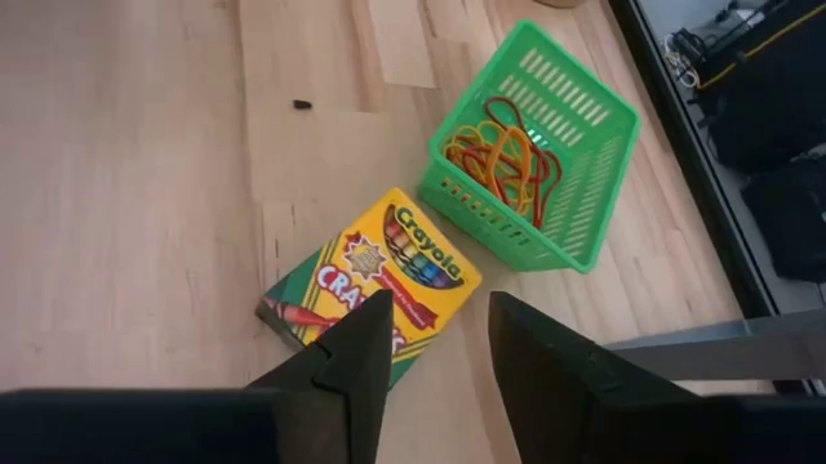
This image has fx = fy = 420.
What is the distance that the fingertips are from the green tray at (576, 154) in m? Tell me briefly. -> 0.266m, roughly.
